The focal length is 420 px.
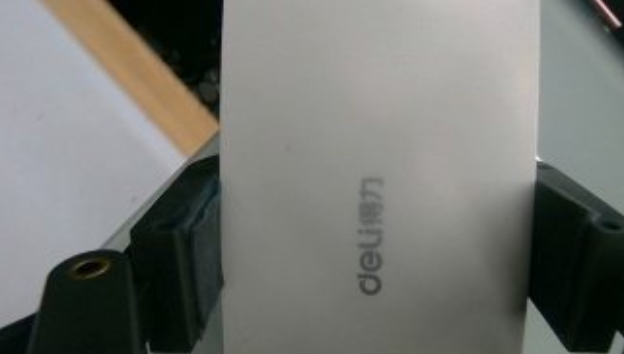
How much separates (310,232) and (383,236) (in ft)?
0.049

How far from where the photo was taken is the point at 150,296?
7.1 centimetres

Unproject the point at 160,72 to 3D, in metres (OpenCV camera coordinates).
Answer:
(-0.165, -0.114, 0.469)

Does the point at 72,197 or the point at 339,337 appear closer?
the point at 339,337

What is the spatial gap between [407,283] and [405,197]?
1.8 cm

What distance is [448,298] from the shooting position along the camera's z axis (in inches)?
3.36

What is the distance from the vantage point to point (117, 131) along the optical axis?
1.198 feet

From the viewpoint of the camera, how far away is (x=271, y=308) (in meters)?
0.089

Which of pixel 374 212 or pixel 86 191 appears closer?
pixel 374 212

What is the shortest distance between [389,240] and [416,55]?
0.122ft

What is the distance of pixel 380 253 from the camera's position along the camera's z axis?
85 mm

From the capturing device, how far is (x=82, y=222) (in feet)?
0.977

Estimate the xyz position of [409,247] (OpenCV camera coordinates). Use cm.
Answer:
(2.0, 1.4, 8.5)

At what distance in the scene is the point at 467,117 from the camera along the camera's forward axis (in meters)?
0.083

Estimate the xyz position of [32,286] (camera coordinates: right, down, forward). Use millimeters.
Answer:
(-163, 64, 254)

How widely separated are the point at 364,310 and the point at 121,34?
1.544ft

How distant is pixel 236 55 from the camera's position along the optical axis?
0.085m

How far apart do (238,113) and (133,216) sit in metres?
0.266

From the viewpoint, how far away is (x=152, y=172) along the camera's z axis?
0.364 meters
